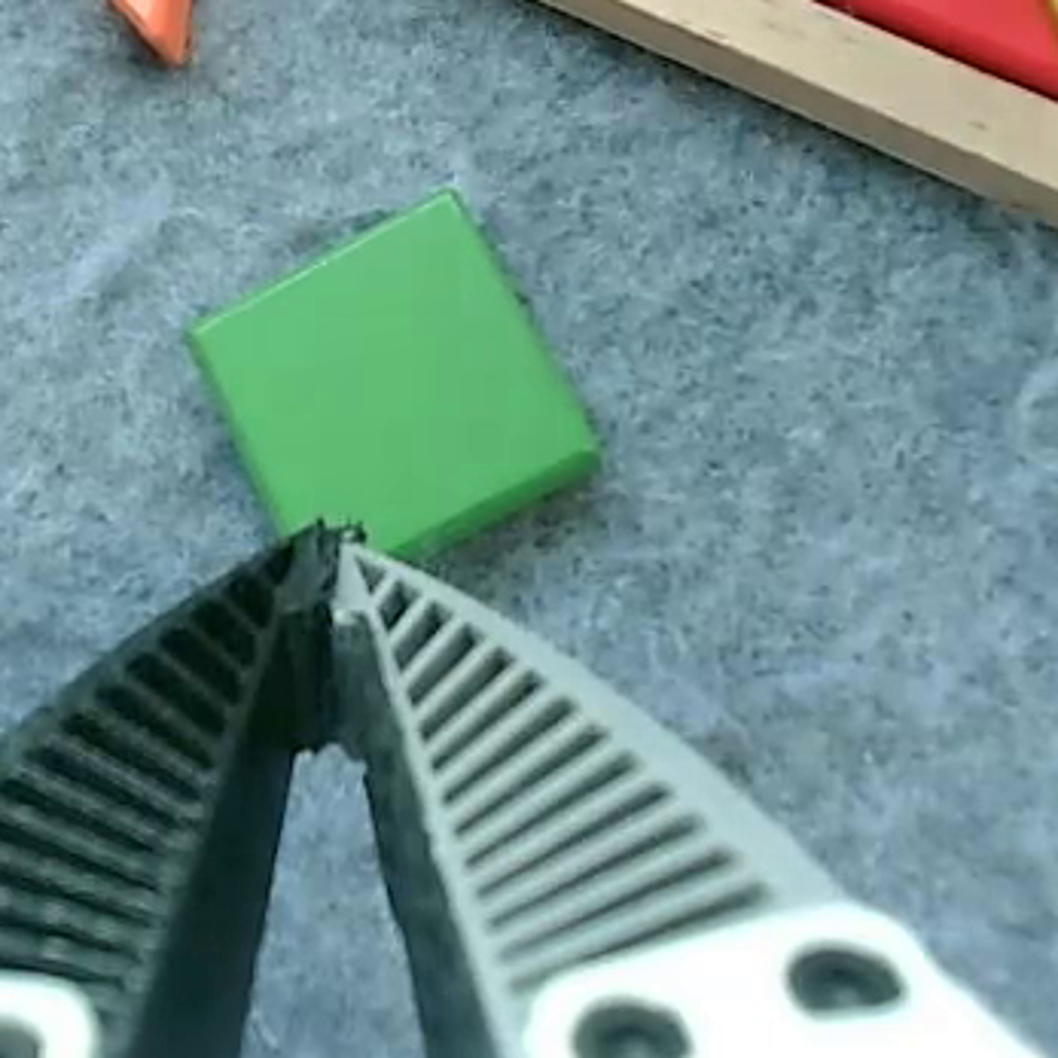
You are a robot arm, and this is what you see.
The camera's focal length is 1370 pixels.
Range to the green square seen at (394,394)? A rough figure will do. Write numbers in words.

fifteen centimetres

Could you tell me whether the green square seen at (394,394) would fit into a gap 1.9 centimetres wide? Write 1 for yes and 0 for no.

0

